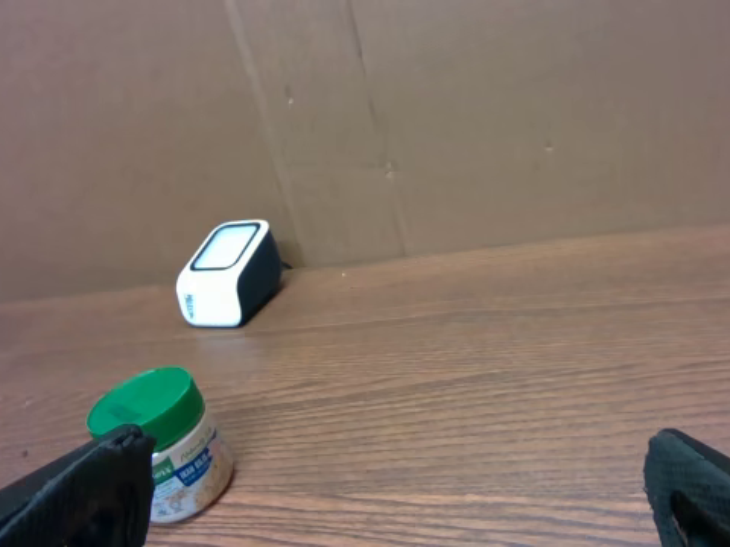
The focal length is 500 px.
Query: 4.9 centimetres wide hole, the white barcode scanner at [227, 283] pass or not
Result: no
